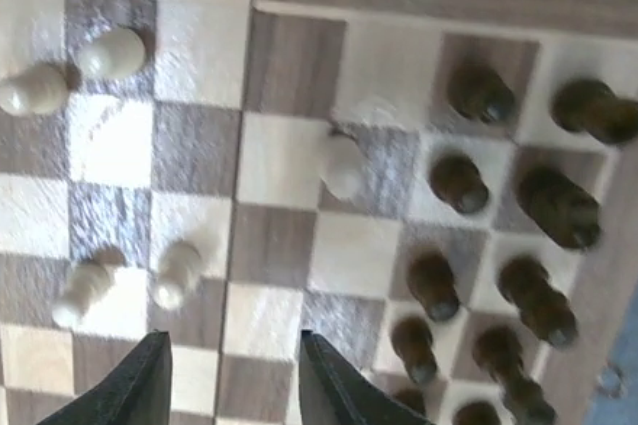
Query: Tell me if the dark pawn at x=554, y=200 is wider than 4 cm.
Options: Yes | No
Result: No
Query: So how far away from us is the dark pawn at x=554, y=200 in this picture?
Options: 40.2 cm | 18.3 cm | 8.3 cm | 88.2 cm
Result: 18.3 cm
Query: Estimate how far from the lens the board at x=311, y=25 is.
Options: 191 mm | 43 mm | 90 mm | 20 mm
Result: 191 mm
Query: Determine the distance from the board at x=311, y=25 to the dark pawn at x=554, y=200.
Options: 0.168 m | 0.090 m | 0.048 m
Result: 0.090 m
